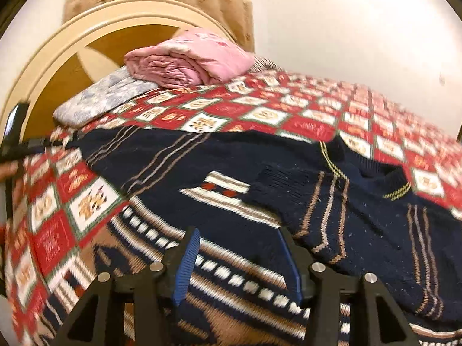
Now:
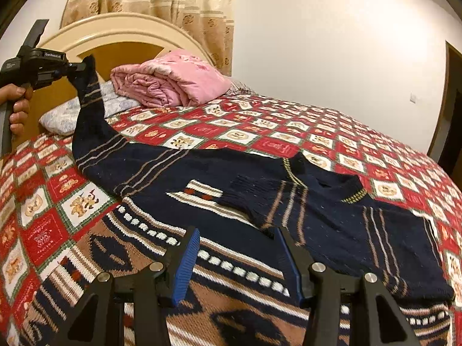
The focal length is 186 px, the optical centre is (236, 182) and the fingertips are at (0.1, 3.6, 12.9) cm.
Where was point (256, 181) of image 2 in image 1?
[288, 172]
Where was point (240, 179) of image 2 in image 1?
[269, 170]
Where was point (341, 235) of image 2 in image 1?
[385, 243]
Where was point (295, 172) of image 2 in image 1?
[333, 160]
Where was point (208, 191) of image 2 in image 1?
[231, 186]
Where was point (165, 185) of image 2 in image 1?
[180, 179]
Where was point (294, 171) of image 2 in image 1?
[332, 158]
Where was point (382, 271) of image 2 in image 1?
[422, 290]
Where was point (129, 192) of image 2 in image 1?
[138, 190]
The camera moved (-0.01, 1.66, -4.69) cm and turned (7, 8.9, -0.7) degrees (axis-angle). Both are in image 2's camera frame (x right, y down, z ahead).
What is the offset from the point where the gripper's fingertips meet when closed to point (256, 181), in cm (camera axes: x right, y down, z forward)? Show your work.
Same point in image 1: (288, 172)
Lens distortion: small
Without the rotation = (288, 172) rotated by (-7, -8.9, 0.7) degrees = (258, 195)
Shift in y = 195 - 181 = 14 px
Pixels from centre = 195 - 182 = 13 px
Depth = (focal length · move down - pixels from centre · move ahead) / shift = (186 · 1.66 - 13 · (-4.69)) / 14 = (308.76 - (-60.97)) / 14 = 369.73 / 14 = 26.4 cm
Right of the camera = (x - centre x) · depth / focal length = (256 - 236) · 26.4 / 186 = 2.8 cm
Down from the camera = (y - centre y) · depth / focal length = (181 - 182) · 26.4 / 186 = -0.1 cm
Offset = (right, down, depth) - fingertips = (2.8, -0.1, 26.4) - (0.1, 3.6, 12.9) = (2.7, -3.7, 13.5) cm
Is that point where the fingertips would close? no
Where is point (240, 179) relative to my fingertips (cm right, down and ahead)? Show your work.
Same point in image 1: (269, 170)
Lens distortion: small
Without the rotation = (269, 170) rotated by (-7, -8.9, 0.7) degrees = (240, 193)
Shift in y = 193 - 179 = 14 px
Pixels from centre = 193 - 182 = 11 px
Depth = (focal length · move down - pixels from centre · move ahead) / shift = (186 · 1.66 - 11 · (-4.69)) / 14 = (308.76 - (-51.59)) / 14 = 360.35 / 14 = 25.7 cm
Right of the camera = (x - centre x) · depth / focal length = (240 - 236) · 25.7 / 186 = 0.6 cm
Down from the camera = (y - centre y) · depth / focal length = (179 - 182) · 25.7 / 186 = -0.4 cm
Offset = (right, down, depth) - fingertips = (0.6, -0.4, 25.7) - (0.1, 3.6, 12.9) = (0.5, -4.0, 12.8) cm
Is that point where the fingertips would close? no
